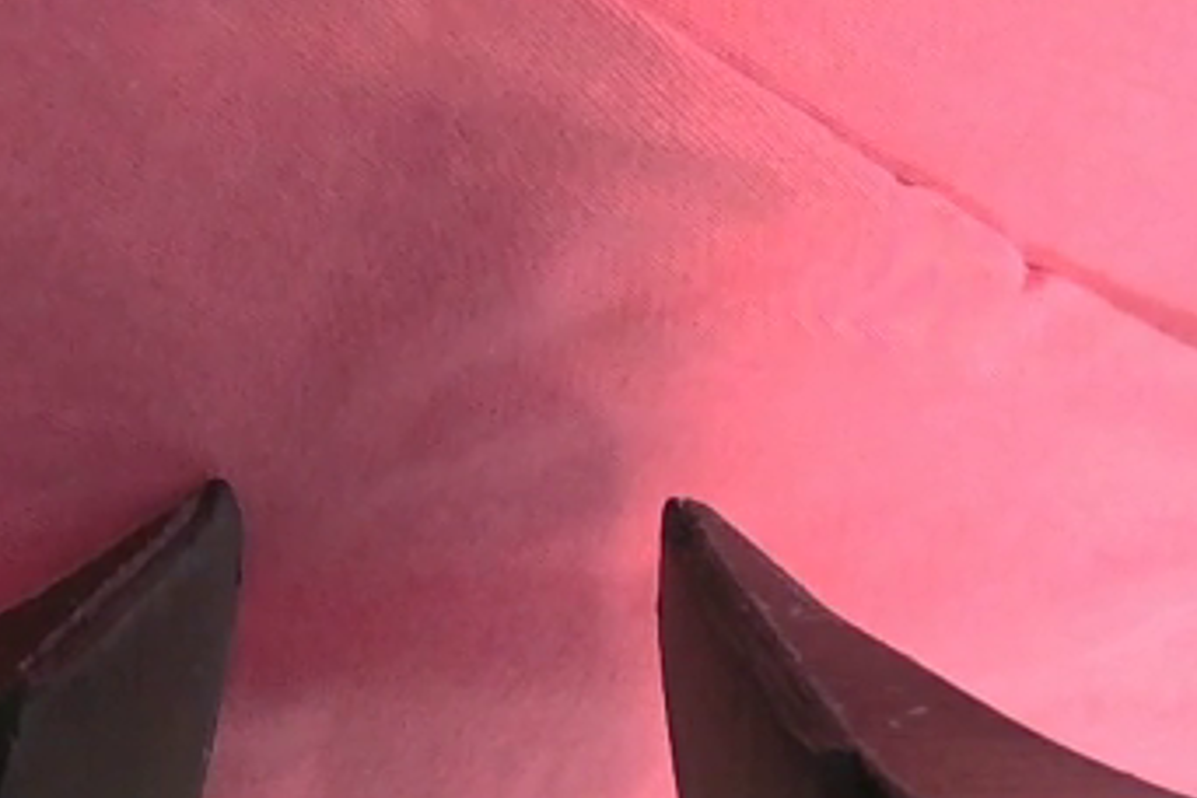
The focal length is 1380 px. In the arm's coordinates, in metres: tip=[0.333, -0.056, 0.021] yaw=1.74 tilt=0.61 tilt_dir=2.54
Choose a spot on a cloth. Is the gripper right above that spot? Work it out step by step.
Cloth: pixel (911, 40)
Spot straight below the gripper: (397, 473)
Error right in the image ≈ 0.067 m
Error up in the image ≈ 0.044 m
Image right, in the arm's axes = (cos(yaw), sin(yaw)) = (cos(1.74), sin(1.74)) = (-0.168, 0.986)
Image up, in the arm's axes = (-sin(yaw), cos(yaw)) = (-0.986, -0.168)
Move = error right * image right + error up * image up = 0.067 * (-0.168, 0.986) + 0.044 * (-0.986, -0.168) = (-0.055, 0.059) m
New position = tip + move = (0.333, -0.056) + (-0.055, 0.059) = (0.278, 0.003) m
Distance to move = sqrt((-0.055)^2 + 0.059^2) = 0.081 m
Lined up (within 0.02 m)? 0.081 >= 0.02, so no
